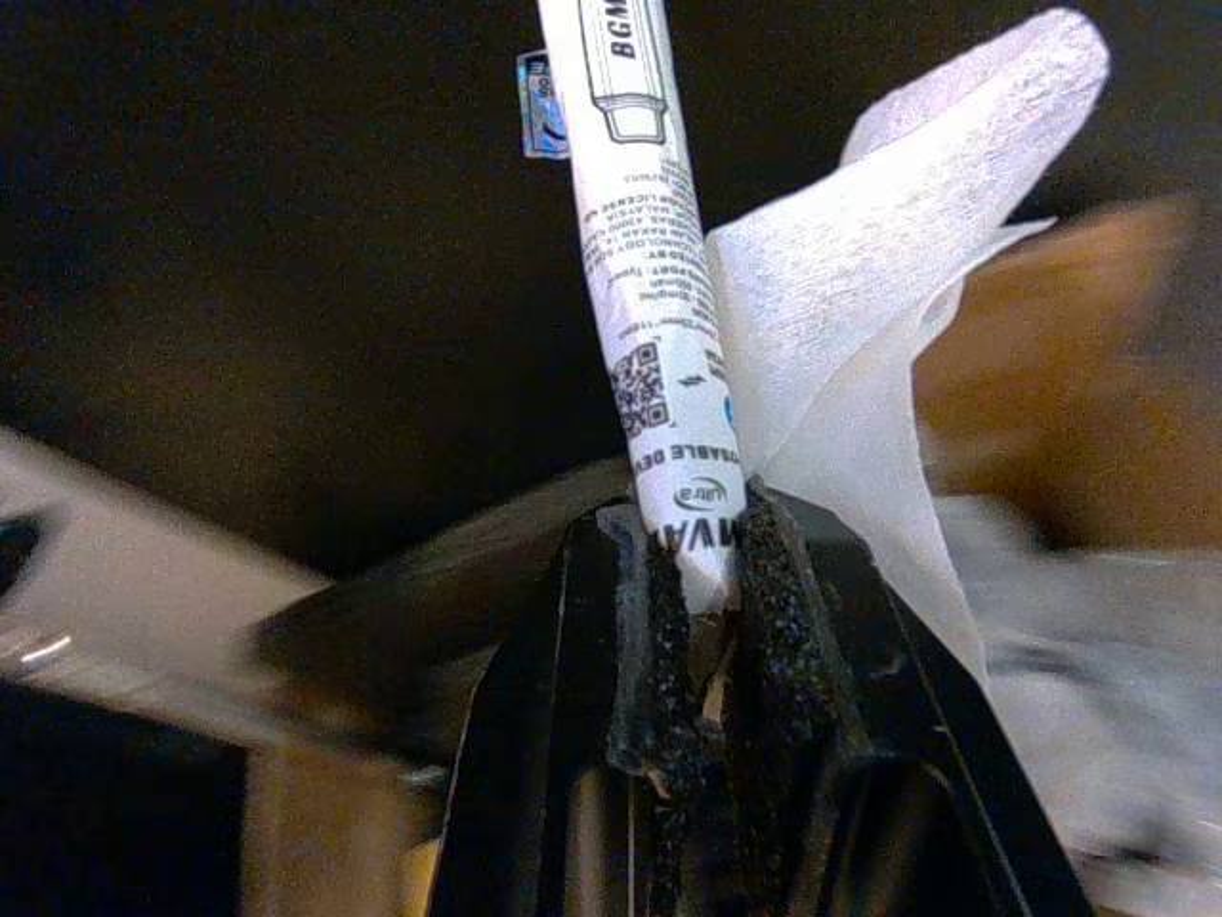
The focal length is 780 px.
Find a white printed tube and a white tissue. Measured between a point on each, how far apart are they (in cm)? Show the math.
White printed tube: pixel (608, 46), depth ≈ 11.0 cm
White tissue: pixel (837, 277), depth ≈ 11.4 cm
Difference in the image plane ≈ 4.7 cm
Depth difference = 11.4 − 11.0 = 0.4 cm
Distance = √(difference in the image plane² + depth difference²) = √(4.7² + 0.4²) = 4.7 cm
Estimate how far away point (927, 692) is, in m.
0.064
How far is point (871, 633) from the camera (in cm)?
6.8
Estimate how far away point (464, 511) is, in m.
0.374
